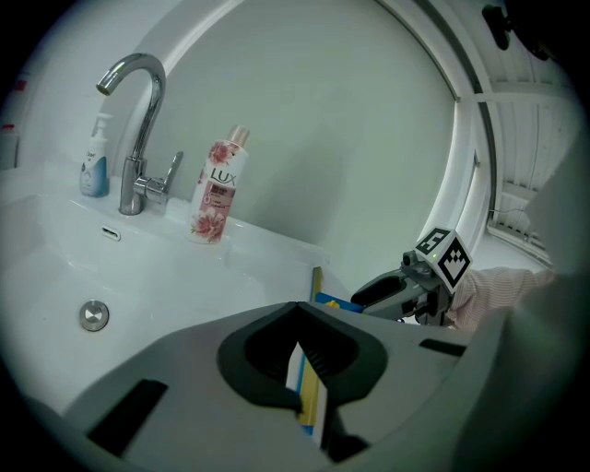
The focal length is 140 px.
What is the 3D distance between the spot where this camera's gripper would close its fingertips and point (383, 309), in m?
0.140

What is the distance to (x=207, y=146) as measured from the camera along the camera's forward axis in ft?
1.094

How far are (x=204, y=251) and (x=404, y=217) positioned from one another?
2.939 ft

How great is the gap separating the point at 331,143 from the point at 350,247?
1.452 ft

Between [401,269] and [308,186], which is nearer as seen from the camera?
[401,269]

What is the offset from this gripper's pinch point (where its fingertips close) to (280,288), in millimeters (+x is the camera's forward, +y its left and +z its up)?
(155, 37, -49)

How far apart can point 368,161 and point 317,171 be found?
0.769 feet

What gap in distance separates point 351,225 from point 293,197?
0.284 meters

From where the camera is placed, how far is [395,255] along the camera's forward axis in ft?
2.473

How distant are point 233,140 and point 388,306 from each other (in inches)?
13.56

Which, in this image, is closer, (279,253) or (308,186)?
(279,253)

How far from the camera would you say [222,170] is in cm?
19.4

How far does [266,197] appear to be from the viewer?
44.1 cm

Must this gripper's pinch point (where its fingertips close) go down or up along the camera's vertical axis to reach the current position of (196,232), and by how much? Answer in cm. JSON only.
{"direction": "up", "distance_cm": 6.0}

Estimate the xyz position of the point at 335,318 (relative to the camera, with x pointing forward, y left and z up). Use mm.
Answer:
(77, -25, -51)

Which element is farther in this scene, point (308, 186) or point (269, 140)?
point (308, 186)

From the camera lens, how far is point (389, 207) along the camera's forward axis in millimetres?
602

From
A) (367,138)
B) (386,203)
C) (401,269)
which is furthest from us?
(386,203)

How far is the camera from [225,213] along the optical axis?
241 millimetres

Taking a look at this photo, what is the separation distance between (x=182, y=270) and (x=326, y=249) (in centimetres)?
50.3

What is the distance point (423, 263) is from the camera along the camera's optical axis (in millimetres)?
168

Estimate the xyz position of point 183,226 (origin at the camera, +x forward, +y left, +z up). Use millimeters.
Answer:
(245, 232, 21)

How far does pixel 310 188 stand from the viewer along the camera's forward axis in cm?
46.8

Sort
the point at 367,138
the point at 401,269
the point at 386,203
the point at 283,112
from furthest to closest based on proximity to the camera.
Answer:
the point at 386,203 > the point at 367,138 > the point at 283,112 > the point at 401,269

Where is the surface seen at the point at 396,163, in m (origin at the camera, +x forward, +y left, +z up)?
(0.525, -0.478, 0.342)

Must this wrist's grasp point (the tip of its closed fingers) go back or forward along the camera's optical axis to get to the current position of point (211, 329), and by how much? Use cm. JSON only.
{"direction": "back", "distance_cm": 5.0}

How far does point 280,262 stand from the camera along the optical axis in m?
0.343
